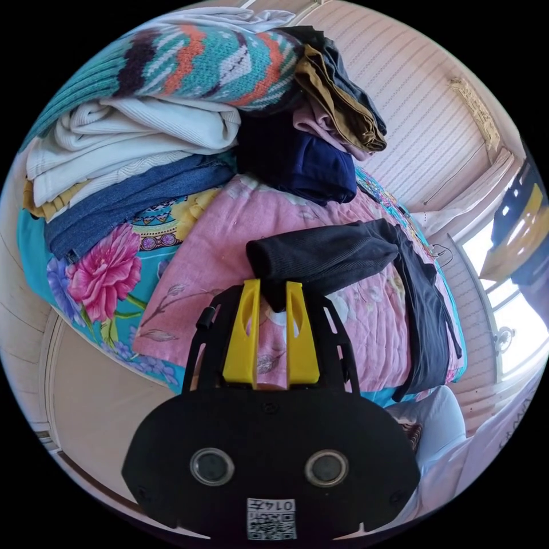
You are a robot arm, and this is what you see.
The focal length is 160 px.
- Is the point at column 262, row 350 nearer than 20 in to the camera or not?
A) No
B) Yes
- B
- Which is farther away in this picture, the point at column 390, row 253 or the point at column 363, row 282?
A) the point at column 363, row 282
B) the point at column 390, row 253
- B
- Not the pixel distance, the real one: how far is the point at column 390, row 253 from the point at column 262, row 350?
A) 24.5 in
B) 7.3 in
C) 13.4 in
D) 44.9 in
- A
